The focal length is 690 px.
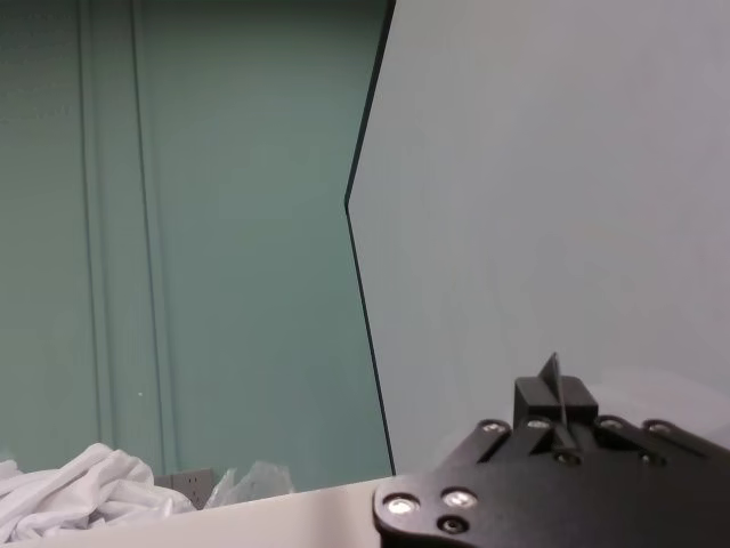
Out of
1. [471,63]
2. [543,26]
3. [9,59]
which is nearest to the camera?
[543,26]

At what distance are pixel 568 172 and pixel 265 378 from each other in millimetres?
1284

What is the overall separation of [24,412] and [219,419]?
1.238 ft

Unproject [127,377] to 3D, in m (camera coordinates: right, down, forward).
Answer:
(-0.520, 0.196, 1.456)

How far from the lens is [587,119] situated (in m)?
0.299

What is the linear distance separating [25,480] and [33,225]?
576mm

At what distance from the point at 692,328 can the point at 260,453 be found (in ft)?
4.352

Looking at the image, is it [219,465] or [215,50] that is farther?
[215,50]

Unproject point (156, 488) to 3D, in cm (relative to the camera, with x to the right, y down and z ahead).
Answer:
(-39.9, 37.3, 127.0)

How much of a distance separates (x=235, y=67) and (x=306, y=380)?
0.827 m

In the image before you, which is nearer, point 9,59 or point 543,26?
point 543,26

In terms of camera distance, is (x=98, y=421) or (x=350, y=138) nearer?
(x=98, y=421)

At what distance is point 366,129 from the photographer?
75.0cm

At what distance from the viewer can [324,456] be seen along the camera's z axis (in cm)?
151.0

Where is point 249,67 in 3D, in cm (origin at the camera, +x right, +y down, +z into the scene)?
(-32.5, -55.5, 178.9)

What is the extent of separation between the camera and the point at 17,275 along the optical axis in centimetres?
146.5

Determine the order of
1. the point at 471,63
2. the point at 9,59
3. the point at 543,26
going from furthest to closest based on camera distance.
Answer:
the point at 9,59 → the point at 471,63 → the point at 543,26

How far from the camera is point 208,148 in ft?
5.514

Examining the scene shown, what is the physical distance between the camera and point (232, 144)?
1703mm

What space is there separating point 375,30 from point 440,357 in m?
1.583

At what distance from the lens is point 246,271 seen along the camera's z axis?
5.264 feet

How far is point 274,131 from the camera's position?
1.746 m

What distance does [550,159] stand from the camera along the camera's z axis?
13.24 inches
